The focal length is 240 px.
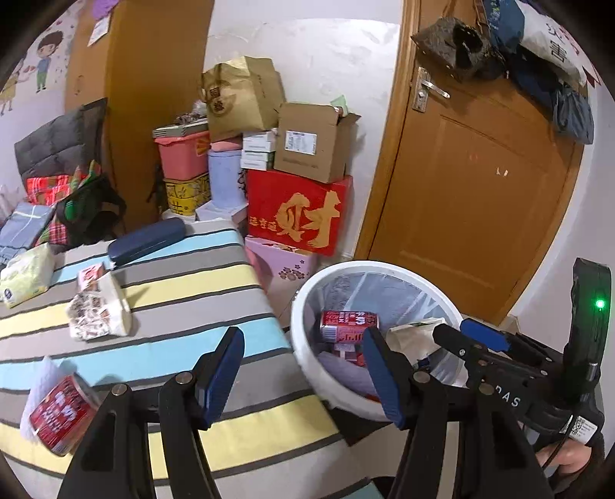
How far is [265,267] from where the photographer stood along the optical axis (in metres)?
1.075

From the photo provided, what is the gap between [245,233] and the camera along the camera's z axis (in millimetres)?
1046

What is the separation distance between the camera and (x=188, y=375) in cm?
7.4

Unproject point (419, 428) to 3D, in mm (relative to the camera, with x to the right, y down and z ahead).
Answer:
(33, 46, 51)

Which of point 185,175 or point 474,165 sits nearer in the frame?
point 474,165

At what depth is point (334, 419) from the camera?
0.650ft

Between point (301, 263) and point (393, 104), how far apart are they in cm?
75.6

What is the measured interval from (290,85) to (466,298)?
1.261 m

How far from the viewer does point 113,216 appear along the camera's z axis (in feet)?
2.249

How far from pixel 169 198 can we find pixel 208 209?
23.3cm

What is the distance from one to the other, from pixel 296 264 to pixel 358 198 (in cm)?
39.1

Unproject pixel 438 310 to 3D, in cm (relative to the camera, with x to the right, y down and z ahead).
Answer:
(20.5, 6.3, 31.9)

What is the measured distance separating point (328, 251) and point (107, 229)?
2.932 ft

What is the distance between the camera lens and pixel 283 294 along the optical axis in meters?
1.029

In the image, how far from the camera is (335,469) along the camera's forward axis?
141mm

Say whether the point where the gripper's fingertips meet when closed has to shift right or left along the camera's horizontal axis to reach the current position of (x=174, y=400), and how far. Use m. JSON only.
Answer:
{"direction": "left", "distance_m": 0.042}

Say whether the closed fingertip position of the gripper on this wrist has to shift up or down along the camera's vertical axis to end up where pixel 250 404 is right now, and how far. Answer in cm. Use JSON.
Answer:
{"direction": "down", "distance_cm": 8.6}

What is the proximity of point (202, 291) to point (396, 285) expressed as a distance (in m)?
0.292

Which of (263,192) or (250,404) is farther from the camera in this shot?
(263,192)

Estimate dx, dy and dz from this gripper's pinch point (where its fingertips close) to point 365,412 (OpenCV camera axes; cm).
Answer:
(5.6, 9.5, 5.2)

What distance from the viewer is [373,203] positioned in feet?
2.990

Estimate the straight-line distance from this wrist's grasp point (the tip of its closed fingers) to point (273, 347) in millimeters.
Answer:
120

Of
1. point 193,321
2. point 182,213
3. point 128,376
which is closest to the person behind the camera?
point 128,376

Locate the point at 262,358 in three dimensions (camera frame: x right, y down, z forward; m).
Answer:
(-0.042, 0.089, 0.224)

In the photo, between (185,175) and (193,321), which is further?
(185,175)

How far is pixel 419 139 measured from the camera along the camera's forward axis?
0.691m

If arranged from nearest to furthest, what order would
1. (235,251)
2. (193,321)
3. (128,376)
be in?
(128,376) < (193,321) < (235,251)
